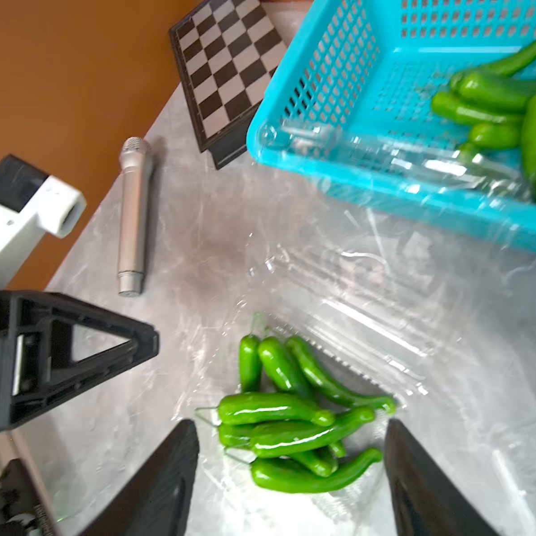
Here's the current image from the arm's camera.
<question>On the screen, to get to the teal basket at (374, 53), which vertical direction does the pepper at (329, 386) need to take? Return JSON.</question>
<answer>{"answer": "up"}</answer>
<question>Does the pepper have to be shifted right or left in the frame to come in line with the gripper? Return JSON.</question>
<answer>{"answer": "left"}</answer>
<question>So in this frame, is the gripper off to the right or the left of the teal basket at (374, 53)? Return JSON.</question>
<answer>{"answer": "left"}</answer>
